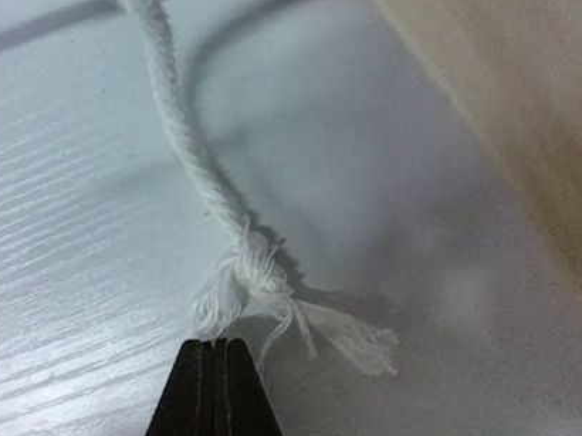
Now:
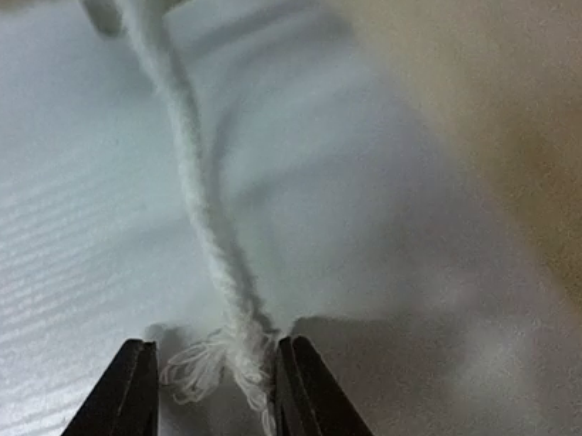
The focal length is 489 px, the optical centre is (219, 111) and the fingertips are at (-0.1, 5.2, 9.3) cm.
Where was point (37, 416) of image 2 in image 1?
[25, 373]
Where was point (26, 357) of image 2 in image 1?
[13, 312]
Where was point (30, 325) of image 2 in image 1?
[17, 280]
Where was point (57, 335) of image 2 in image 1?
[45, 290]
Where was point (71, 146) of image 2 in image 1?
[56, 94]
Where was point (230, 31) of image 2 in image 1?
out of view
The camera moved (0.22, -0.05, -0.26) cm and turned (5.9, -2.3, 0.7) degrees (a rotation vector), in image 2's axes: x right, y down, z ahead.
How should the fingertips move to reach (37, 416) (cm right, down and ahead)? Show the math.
Same point in image 1: (25, 373)
Lens distortion: too large to triangulate
Estimated depth ≈ 9.1 cm
Right of the camera ≈ -4.1 cm
Down from the camera ≈ 6.9 cm
From the fingertips = (right, down, depth) − fingertips = (-4.1, 6.9, 9.1) − (-0.1, 5.2, 9.3) = (-4.0, 1.7, -0.2) cm
Is that point where the fingertips would close? maybe
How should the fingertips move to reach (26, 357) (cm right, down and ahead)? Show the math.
Same point in image 1: (13, 312)
Lens distortion: too large to triangulate
Estimated depth ≈ 9.6 cm
Right of the camera ≈ -4.4 cm
Down from the camera ≈ 5.6 cm
From the fingertips = (right, down, depth) − fingertips = (-4.4, 5.6, 9.6) − (-0.1, 5.2, 9.3) = (-4.3, 0.4, 0.3) cm
Is that point where the fingertips would close? maybe
